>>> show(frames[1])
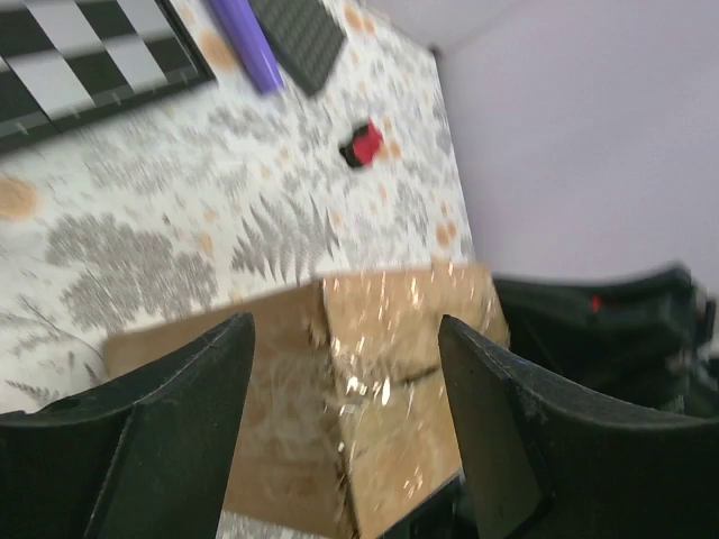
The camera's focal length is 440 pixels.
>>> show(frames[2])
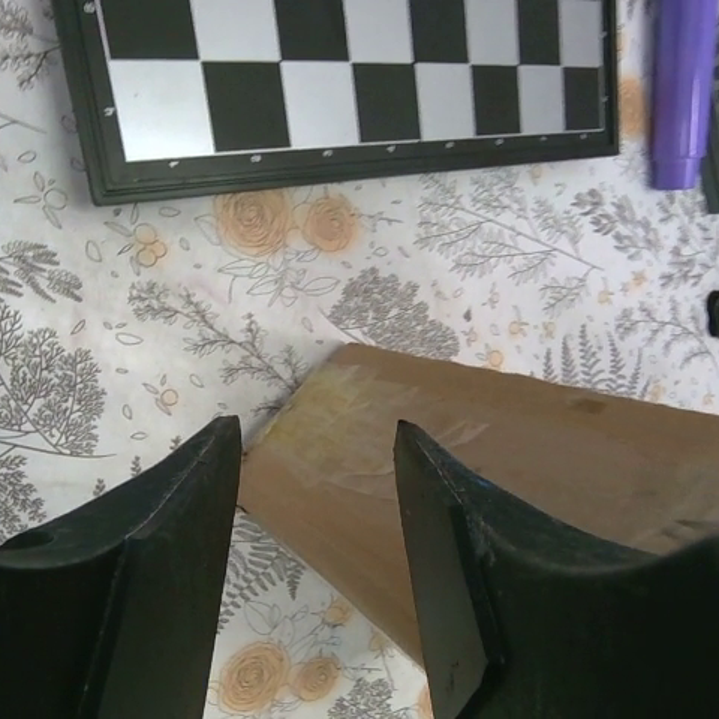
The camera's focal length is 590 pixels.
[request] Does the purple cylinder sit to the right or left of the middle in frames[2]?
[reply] right
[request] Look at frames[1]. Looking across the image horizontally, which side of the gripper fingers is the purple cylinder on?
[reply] left
